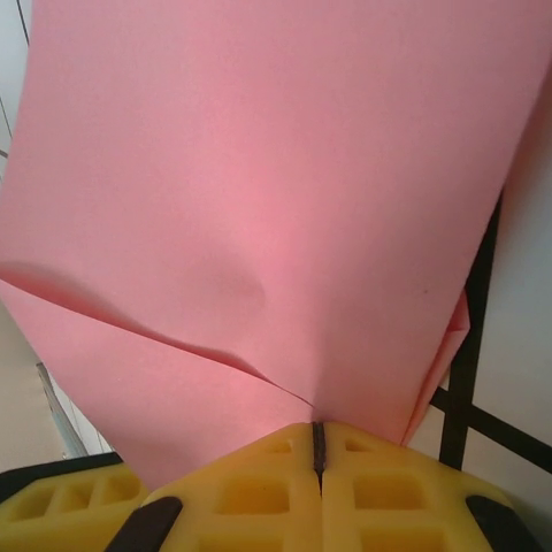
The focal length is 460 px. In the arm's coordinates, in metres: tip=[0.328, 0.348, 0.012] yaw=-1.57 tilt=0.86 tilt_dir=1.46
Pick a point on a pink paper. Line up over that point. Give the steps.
Pink paper: pixel (250, 192)
Spot straight below the gripper: (327, 445)
Error right in the image ≈ -0.013 m
Error up in the image ≈ 0.052 m
Image right, in the arm's axes = (cos(yaw), sin(yaw)) = (cos(-1.57), sin(-1.57)) = (0.001, -1.000)
Image up, in the arm's axes = (-sin(yaw), cos(yaw)) = (1.000, 0.001)
Move = error right × image right + error up × image up = -0.013 × (0.001, -1.000) + 0.052 × (1.000, 0.001) = (0.052, 0.013) m
New position = tip + move = (0.328, 0.348) + (0.052, 0.013) = (0.380, 0.361) m
Distance to move = √(0.052² + 0.013²) = 0.054 m
Already lined up (within 0.02 m)? 0.054 ≥ 0.02, so no
